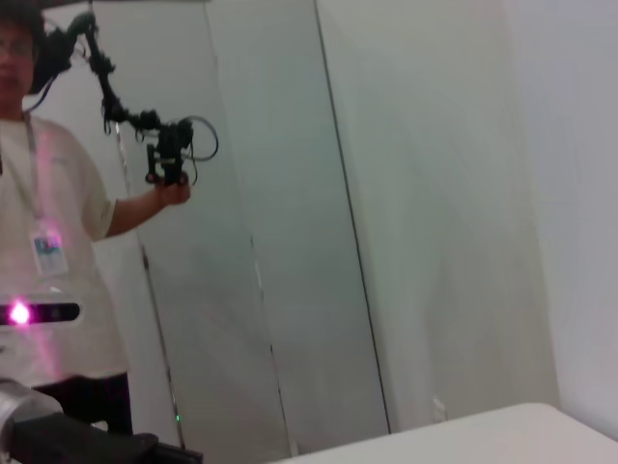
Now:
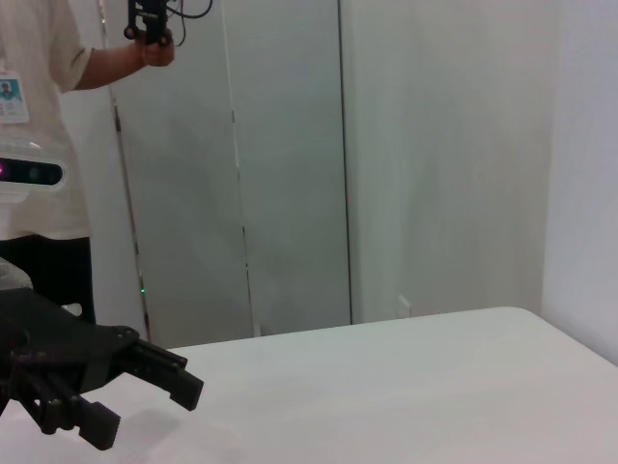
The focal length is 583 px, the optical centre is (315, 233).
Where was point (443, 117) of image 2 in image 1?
[445, 224]
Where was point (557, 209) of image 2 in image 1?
[555, 306]
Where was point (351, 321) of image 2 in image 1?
[388, 428]
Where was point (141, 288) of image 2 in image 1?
[176, 415]
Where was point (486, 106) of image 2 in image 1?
[481, 212]
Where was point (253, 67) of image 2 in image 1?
[265, 194]
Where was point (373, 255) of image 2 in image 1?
[399, 359]
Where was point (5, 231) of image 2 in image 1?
[51, 375]
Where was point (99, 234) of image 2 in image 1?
[136, 368]
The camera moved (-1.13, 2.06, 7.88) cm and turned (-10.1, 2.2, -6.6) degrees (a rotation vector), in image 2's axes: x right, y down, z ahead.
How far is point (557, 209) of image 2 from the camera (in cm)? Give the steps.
In image 1: (555, 306)
Lens distortion: small
With the camera's turn undone = (555, 306) rotated by (10.1, -2.2, 6.6) degrees = (523, 228)
Disparity in x = 523 − 557 = -34 px
Pixels from centre = 523 − 315 = 208 px
Depth = (focal length × move right − pixels from centre × move ahead) ÷ disparity = (583 × (-1.13) − 208 × 7.88) ÷ (-34) = (-658.79 − 1639.04) ÷ (-34) = -2297.83 ÷ (-34) = 67.6 cm
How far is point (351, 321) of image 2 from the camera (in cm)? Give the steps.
In image 1: (388, 428)
Lens distortion: small
With the camera's turn undone = (388, 428) rotated by (10.1, -2.2, 6.6) degrees = (347, 324)
Disparity in x = 347 − 351 = -4 px, too small to triangulate
Estimated depth ≈ 193.2 cm
